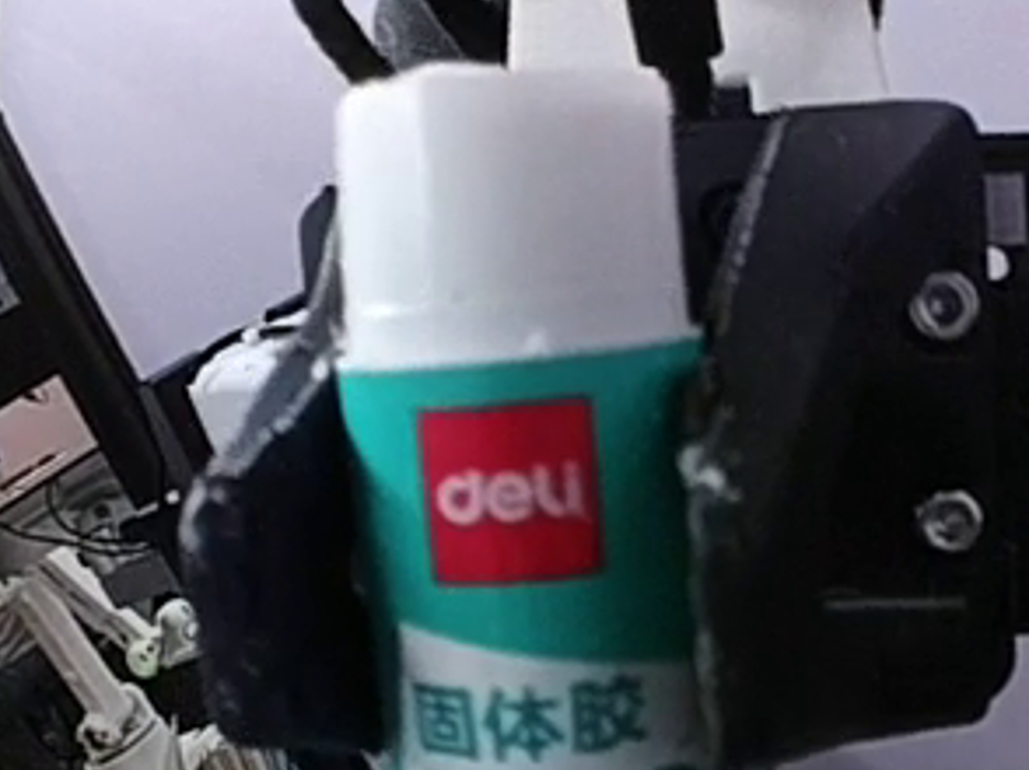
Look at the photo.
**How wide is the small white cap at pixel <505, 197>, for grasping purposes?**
0.7in

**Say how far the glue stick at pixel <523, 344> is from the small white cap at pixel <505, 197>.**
0.3in

